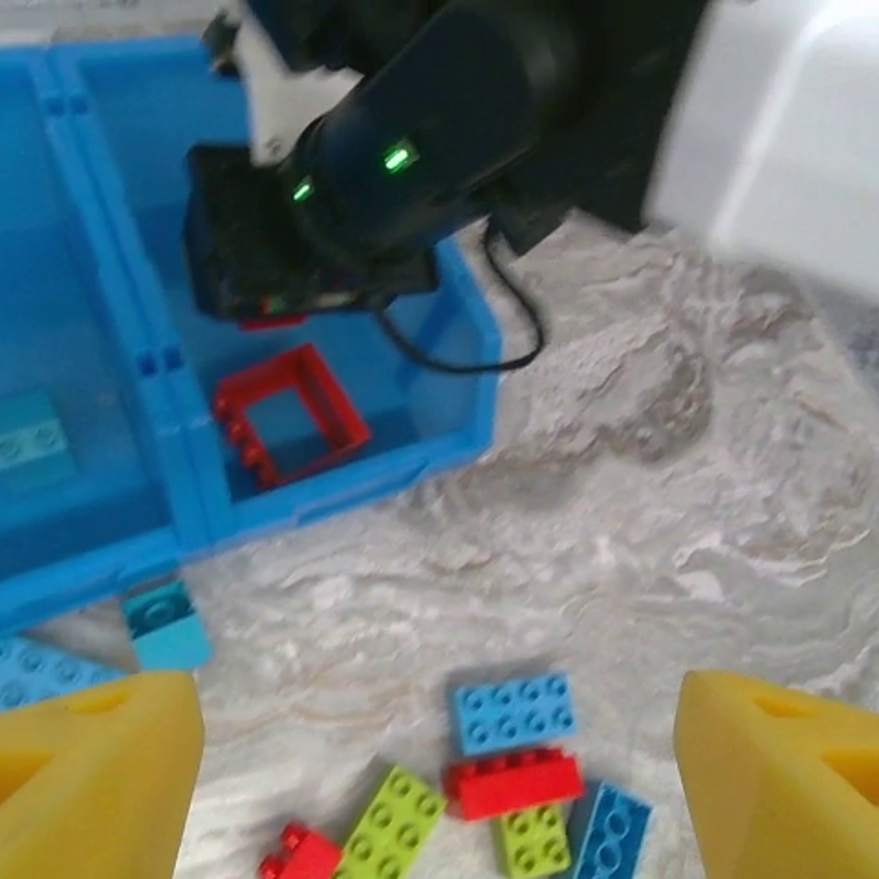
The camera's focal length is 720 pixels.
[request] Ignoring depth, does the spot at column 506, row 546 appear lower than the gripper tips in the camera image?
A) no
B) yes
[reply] A
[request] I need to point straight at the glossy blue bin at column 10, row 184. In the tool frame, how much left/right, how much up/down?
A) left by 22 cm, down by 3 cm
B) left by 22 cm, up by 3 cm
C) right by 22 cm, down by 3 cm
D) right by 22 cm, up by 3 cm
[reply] B
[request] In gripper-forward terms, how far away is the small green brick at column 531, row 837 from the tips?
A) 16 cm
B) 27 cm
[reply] A
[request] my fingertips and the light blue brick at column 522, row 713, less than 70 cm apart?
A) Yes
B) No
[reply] A
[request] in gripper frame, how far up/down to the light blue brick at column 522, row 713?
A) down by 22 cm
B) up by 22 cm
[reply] A
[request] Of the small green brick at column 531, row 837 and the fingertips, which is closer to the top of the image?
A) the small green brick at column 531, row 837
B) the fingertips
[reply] B
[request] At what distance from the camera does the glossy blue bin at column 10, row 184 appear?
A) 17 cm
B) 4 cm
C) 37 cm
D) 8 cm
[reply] C
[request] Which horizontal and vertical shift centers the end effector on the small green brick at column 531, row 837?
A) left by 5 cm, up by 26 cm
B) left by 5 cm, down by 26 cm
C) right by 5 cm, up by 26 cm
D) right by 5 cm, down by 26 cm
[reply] D
